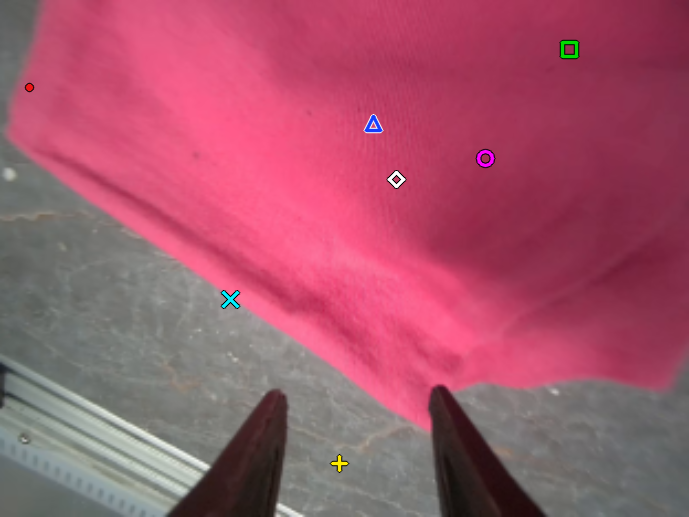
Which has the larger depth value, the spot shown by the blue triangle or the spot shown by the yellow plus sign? the spot shown by the yellow plus sign
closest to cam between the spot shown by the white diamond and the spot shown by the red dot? the spot shown by the white diamond
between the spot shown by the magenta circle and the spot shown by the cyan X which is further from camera the spot shown by the cyan X
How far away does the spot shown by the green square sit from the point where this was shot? 100 millimeters
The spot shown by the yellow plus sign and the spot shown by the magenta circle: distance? 219 millimeters
